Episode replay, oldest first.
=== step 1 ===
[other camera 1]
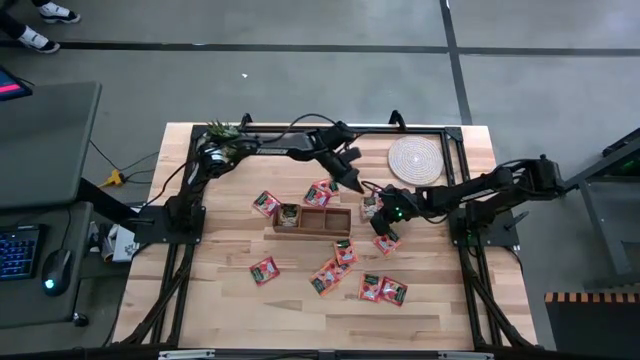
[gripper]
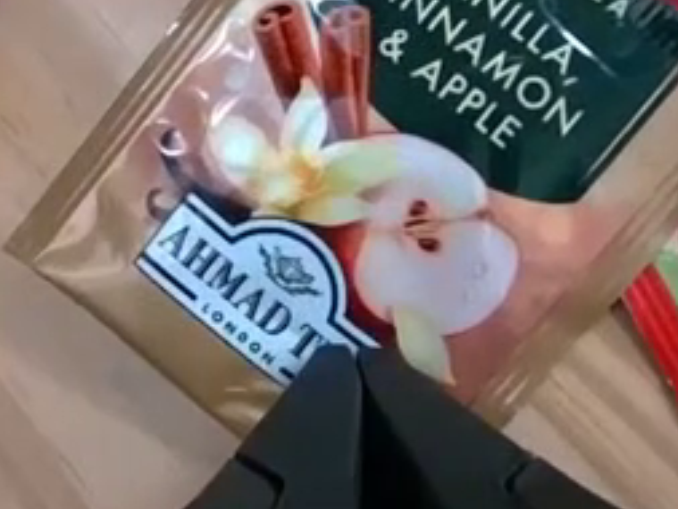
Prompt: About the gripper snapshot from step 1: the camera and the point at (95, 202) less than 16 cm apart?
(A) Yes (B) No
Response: A

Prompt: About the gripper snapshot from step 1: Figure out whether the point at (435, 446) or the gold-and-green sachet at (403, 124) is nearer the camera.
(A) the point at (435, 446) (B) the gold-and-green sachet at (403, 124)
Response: A

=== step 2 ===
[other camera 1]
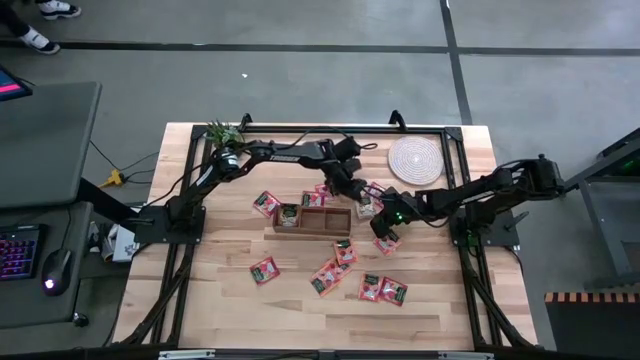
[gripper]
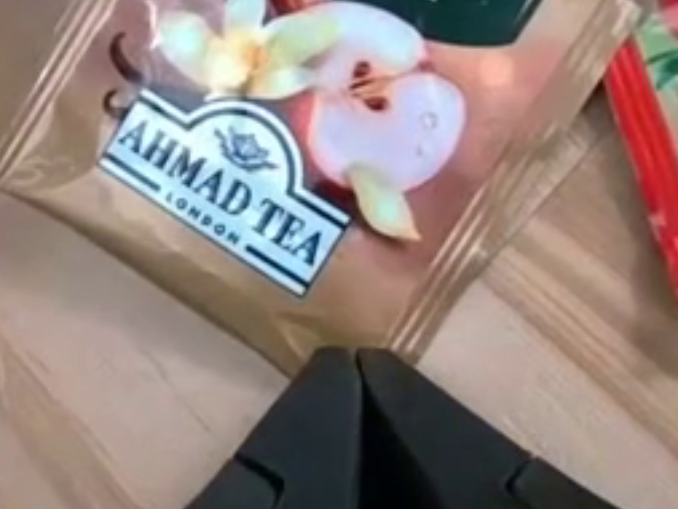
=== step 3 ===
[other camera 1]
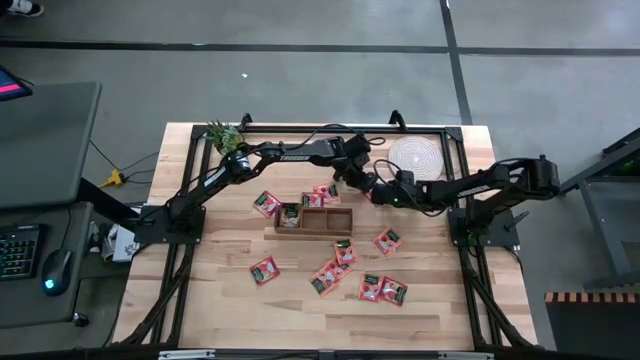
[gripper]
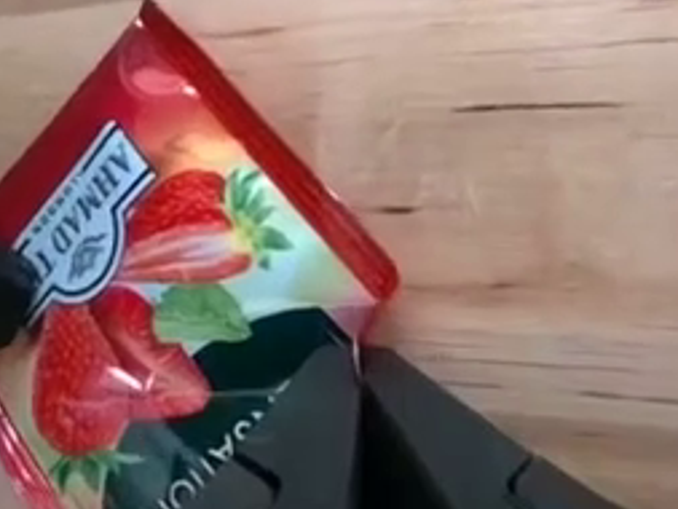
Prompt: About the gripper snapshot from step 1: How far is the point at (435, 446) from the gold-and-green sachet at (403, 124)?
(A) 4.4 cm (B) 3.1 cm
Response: A

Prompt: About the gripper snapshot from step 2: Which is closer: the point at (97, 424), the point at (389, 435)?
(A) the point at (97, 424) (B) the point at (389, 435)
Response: B

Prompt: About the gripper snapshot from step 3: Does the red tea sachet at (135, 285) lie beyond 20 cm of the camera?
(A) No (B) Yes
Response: A

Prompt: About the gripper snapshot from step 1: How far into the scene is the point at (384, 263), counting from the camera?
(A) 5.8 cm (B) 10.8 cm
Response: B

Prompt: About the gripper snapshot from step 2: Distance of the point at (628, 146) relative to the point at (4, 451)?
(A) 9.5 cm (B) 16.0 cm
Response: A

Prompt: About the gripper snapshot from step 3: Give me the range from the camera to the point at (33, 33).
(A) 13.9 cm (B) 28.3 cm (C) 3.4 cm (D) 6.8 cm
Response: A

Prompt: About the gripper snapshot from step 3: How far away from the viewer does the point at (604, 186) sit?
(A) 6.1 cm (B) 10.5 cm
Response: B

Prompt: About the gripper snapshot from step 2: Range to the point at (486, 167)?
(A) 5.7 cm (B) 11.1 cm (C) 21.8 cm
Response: B

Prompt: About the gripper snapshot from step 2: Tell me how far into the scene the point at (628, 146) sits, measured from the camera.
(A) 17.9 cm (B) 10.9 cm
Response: B

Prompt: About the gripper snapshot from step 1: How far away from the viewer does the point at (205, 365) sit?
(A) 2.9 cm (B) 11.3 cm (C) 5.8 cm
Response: B

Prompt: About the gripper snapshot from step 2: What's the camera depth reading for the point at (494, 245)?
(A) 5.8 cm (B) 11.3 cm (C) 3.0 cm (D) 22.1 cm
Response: B

